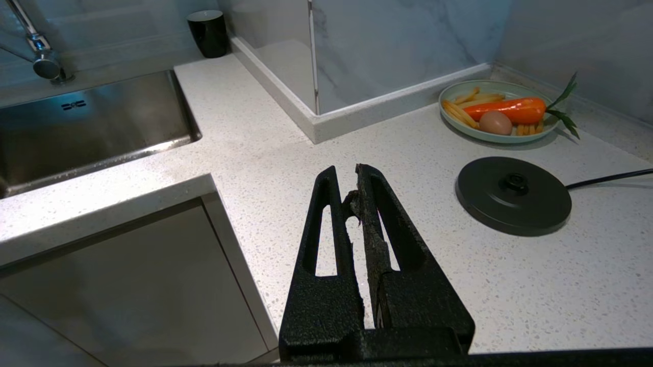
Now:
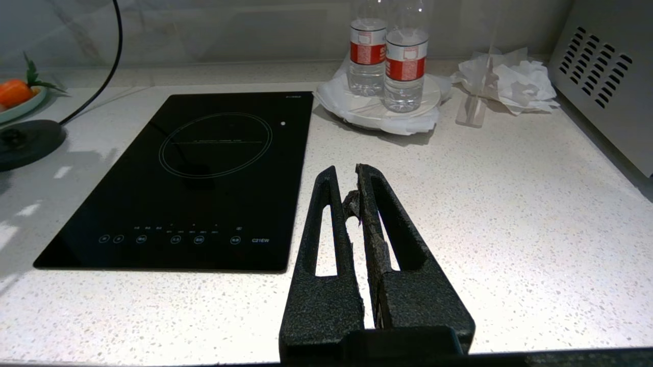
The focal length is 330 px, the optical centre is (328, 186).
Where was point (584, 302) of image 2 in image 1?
out of view
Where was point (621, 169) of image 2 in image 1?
out of view
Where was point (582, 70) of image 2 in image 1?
out of view
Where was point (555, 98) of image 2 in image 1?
out of view
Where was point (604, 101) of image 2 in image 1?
out of view
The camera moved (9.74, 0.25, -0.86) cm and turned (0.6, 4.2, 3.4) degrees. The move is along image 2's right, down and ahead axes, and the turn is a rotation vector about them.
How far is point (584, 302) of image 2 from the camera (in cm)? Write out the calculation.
In image 1: out of view, so can't triangulate
Depth: about 33.5 cm
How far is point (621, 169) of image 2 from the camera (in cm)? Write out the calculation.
In image 1: out of view, so can't triangulate
Depth: about 47.7 cm
